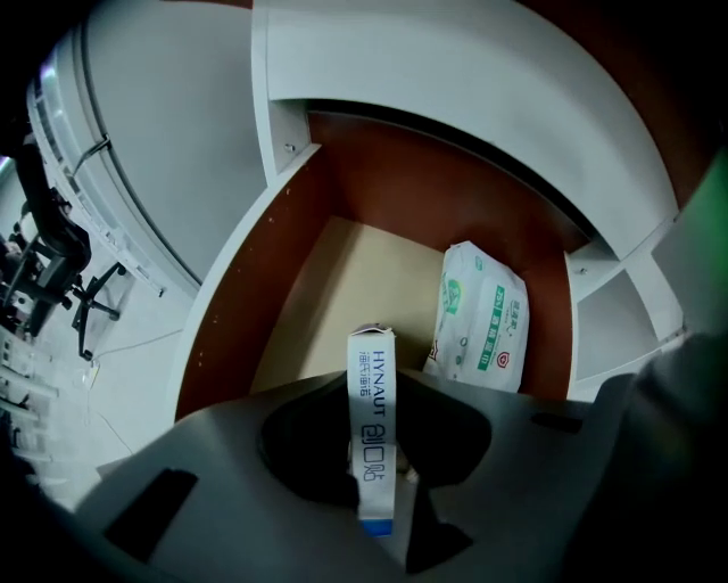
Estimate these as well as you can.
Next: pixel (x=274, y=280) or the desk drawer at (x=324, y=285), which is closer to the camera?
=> pixel (x=274, y=280)
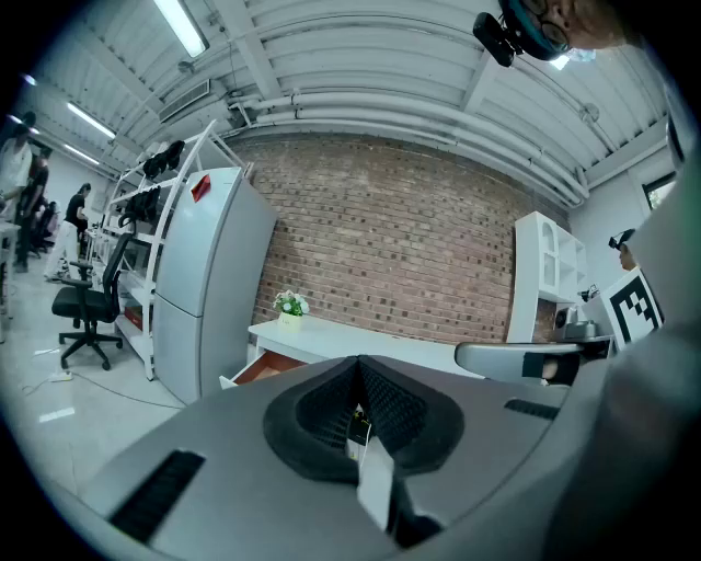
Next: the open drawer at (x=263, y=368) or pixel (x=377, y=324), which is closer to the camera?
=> open drawer at (x=263, y=368)
